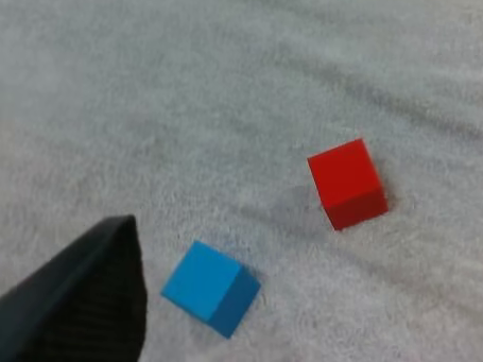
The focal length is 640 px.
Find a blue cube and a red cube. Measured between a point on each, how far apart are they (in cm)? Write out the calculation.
Blue cube: pixel (210, 288), depth: about 38.3 cm
Red cube: pixel (348, 184), depth: about 40.1 cm
Gap in the image plane: about 10.2 cm
Depth gap = 40.1 - 38.3 = 1.8 cm
Total distance = sqrt(gap in the image plane^2 + depth gap^2) = sqrt(10.2^2 + 1.8^2) = 10.4 cm
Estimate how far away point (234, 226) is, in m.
0.446
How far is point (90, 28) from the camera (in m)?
0.593
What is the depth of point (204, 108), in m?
0.508
